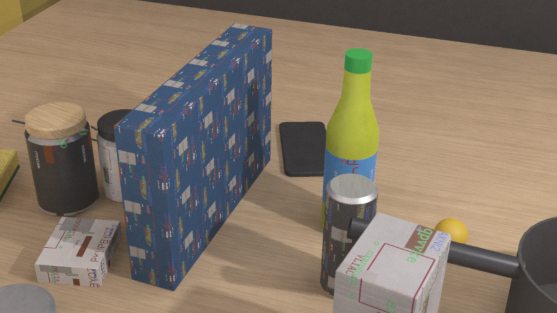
The phone at [303, 148] or the spot at [154, 235], farther from camera? The phone at [303, 148].
Need depth of the jar at [61, 158] from the camera. (in mm) 851 mm.
Which of the two, the spot at [363, 165] or the spot at [530, 142], is further from the camera? The spot at [530, 142].
what's the real distance the phone at [303, 148] to the jar at [61, 158]
(in mm) 346 mm.
